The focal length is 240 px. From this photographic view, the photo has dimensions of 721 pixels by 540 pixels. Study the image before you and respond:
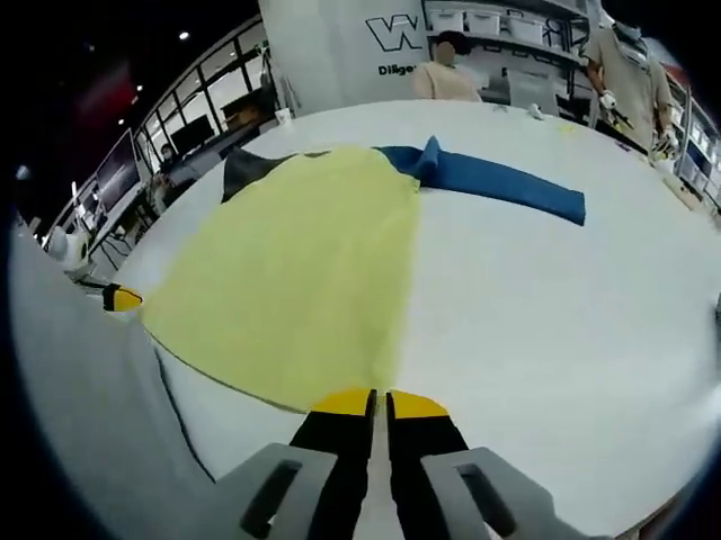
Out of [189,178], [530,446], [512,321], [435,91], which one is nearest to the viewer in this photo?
[530,446]

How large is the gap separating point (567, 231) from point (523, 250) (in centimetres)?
7.9

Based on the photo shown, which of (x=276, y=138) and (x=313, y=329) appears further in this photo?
(x=276, y=138)

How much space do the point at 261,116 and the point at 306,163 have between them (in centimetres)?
254.5

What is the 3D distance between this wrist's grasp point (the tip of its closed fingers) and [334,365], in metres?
0.046

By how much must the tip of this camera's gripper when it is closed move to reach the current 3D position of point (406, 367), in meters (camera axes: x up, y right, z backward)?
(0.000, 0.010, -0.018)

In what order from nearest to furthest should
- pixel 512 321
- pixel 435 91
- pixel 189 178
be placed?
pixel 512 321, pixel 435 91, pixel 189 178

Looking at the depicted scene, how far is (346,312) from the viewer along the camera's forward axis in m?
0.180

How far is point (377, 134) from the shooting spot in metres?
0.464

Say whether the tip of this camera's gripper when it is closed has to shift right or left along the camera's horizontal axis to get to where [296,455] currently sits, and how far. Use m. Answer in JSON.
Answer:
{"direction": "left", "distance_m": 0.034}

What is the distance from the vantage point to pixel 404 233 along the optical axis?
223 mm

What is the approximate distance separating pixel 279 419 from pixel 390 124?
2.092 ft

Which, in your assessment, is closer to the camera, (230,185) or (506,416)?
(506,416)

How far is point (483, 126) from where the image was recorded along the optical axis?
44.2 centimetres

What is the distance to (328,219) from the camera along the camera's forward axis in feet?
0.853

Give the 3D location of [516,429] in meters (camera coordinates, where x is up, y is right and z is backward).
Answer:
(-0.089, 0.087, -0.104)

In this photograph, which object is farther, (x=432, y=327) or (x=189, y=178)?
(x=189, y=178)

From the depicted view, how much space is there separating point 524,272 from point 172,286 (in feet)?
1.394

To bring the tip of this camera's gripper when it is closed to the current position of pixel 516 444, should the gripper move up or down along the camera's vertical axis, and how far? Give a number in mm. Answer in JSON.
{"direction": "down", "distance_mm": 42}

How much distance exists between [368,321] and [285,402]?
8.4 cm

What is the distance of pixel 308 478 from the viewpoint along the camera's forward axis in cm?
4.6

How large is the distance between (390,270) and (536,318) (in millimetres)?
125

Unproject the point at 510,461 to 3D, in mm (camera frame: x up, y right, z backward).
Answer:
(-106, 81, -92)

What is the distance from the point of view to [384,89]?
195.0cm

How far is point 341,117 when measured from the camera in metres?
0.702

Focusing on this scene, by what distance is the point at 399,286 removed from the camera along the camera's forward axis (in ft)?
0.612

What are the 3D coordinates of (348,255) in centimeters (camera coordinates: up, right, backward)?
(2.4, -2.2, -21.8)
